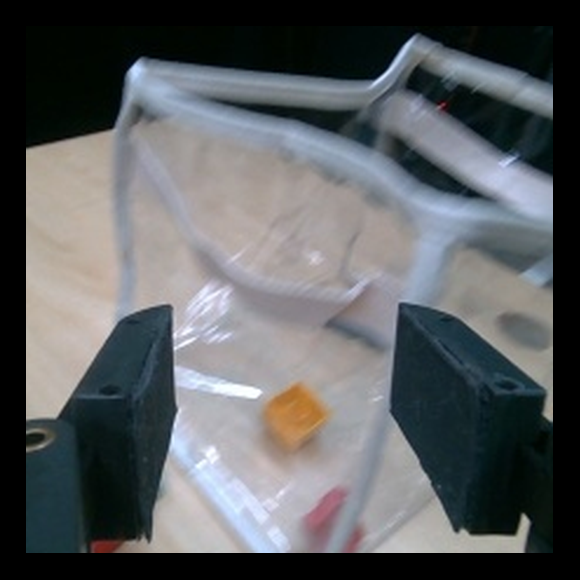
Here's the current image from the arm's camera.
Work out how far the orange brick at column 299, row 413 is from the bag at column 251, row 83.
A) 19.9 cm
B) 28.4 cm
A
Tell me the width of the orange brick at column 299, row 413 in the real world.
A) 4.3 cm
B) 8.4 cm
A
